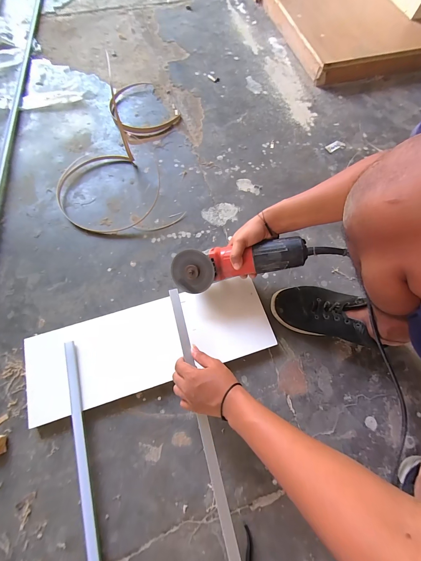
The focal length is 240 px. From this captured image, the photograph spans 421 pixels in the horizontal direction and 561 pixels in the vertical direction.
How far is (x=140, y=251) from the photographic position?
602 millimetres

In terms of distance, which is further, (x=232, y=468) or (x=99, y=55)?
(x=99, y=55)

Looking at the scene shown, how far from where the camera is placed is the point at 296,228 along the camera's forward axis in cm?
46.3

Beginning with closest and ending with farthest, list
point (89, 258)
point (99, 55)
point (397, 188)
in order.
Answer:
point (397, 188) → point (89, 258) → point (99, 55)

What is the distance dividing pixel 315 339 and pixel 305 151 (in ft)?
1.836

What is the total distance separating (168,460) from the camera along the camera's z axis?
17.79 inches

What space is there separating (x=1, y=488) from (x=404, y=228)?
718mm

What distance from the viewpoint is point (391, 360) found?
1.731ft

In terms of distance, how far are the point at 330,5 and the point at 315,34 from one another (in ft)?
0.645

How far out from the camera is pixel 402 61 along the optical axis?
83.6 centimetres

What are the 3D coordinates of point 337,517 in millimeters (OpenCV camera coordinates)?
(109, 204, 208)

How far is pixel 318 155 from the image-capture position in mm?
731

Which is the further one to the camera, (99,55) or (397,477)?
(99,55)

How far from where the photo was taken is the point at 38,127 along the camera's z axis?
0.747 m

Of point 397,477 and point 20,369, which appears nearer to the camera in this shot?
point 397,477

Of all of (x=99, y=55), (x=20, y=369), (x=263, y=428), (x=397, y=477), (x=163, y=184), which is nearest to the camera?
(x=263, y=428)

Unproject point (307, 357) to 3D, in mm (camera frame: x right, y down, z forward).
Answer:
(209, 166, 520)

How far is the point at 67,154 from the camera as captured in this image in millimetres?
703

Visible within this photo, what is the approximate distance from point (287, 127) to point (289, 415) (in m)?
0.811

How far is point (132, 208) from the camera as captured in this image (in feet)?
2.119

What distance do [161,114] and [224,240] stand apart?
49.4 cm

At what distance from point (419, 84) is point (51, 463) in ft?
4.996

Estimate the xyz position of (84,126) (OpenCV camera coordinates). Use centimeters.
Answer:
(-38.7, -47.1, 74.0)
